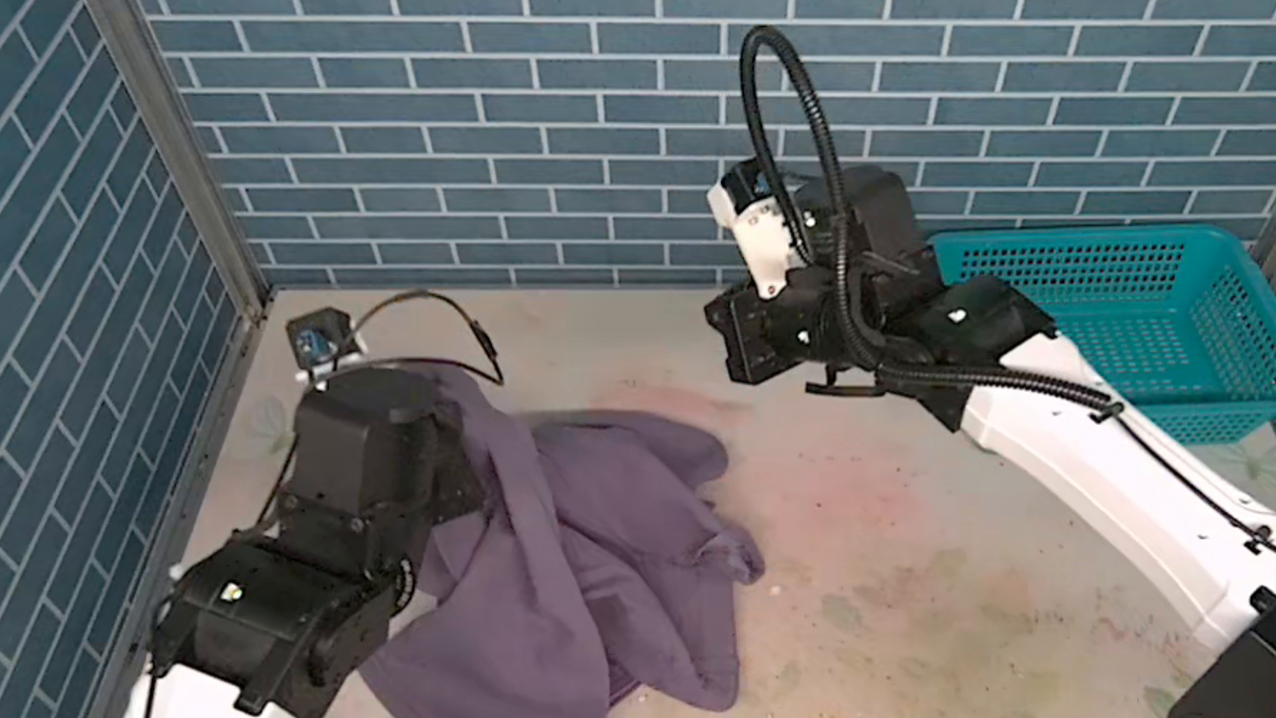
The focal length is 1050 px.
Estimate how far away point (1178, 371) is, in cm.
117.1
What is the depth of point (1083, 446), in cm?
54.9
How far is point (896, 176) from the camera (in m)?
0.62
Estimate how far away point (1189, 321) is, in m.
1.20
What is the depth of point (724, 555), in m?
0.91
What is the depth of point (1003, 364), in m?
0.57
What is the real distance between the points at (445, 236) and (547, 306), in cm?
14.0
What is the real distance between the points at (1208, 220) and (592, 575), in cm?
78.9
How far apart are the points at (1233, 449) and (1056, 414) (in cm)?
66.1
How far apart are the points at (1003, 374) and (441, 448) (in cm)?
33.1
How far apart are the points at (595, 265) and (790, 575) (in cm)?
46.5
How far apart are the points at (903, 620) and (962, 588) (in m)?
0.07
